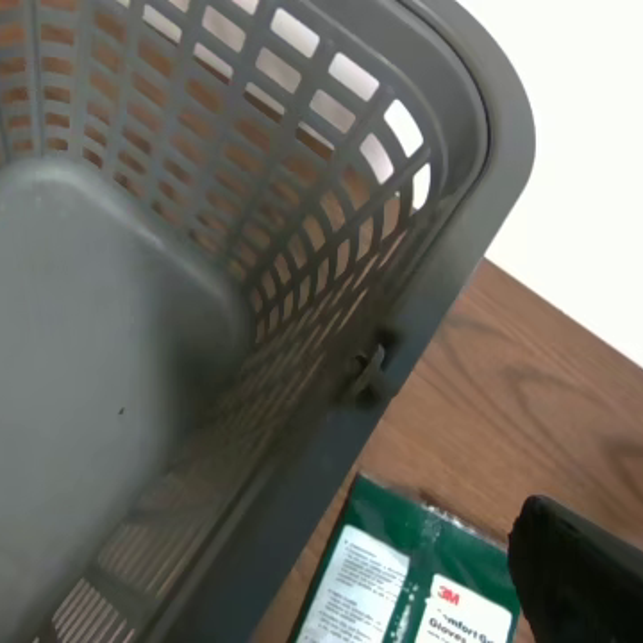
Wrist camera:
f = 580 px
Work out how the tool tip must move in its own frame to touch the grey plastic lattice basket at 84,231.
Shift 0.127m left, 0.065m down and 0.371m forward.
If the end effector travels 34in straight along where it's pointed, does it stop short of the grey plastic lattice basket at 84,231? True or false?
False.
